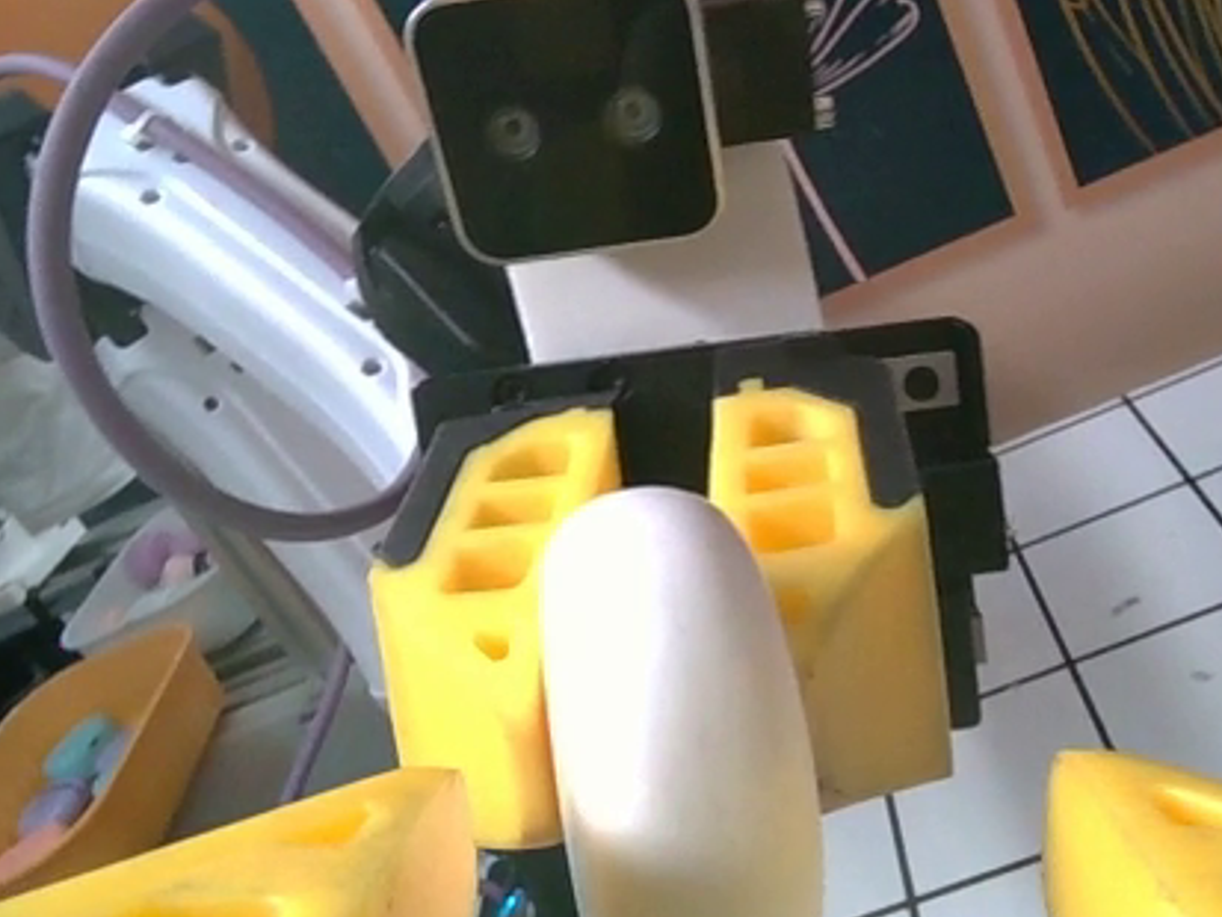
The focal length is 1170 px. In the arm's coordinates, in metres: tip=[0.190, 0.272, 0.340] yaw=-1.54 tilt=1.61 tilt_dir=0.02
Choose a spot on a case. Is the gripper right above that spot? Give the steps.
Case: at (670, 761)
Going straight down, the gripper lands at: (768, 848)
Gap right in the image ≈ -0.006 m
Gap up in the image ≈ 0.004 m
Image right, in the arm's axes = (cos(yaw), sin(yaw)) = (cos(-1.54), sin(-1.54)) = (0.031, -1.000)
Image up, in the arm's axes = (-sin(yaw), cos(yaw)) = (1.000, 0.031)
Move = gap right * image right + gap up * image up = -0.006 * (0.031, -1.000) + 0.004 * (1.000, 0.031) = (0.004, 0.006) m
Target = tip + move = (0.190, 0.272) + (0.004, 0.006) = (0.194, 0.278) m
Distance to move = sqrt(0.004^2 + 0.006^2) = 0.007 m
Lined up (within 0.02 m)? 0.007 < 0.02, so yes
